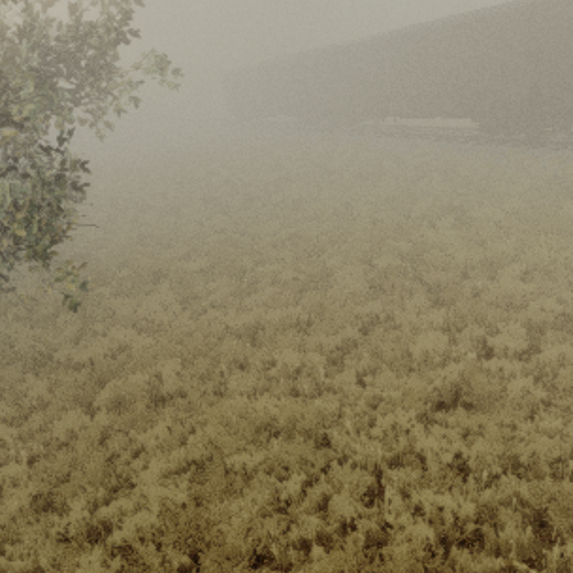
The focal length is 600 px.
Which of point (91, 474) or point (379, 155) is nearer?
point (91, 474)

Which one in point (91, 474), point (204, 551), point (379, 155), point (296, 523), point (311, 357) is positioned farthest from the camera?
point (379, 155)

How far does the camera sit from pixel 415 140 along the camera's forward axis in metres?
28.6

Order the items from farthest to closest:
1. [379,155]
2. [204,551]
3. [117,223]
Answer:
1. [379,155]
2. [117,223]
3. [204,551]

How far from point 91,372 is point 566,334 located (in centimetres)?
794

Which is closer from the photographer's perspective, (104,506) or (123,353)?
(104,506)

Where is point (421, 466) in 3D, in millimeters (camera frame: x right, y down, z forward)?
(1582, 2115, 7034)

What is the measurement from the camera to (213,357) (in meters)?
10.8

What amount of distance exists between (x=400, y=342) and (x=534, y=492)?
13.2 feet

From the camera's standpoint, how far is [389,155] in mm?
26737

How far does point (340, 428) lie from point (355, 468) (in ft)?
2.24

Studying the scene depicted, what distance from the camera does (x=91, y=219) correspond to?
25652mm

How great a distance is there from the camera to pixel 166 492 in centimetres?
690

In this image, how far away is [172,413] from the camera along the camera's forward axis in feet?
29.8

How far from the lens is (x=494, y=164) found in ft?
70.0

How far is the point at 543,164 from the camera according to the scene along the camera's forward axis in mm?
19824

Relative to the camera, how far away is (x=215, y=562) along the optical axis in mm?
6115

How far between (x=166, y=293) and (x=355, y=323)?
4.85 meters

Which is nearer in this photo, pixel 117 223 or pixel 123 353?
pixel 123 353

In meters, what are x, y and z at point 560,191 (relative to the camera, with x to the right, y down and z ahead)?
(7.36, -2.55, 16.12)

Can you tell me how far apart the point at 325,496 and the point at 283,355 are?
10.2 feet

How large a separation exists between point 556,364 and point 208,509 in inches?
203

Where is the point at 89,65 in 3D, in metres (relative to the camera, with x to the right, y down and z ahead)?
(-4.31, -4.85, 13.32)
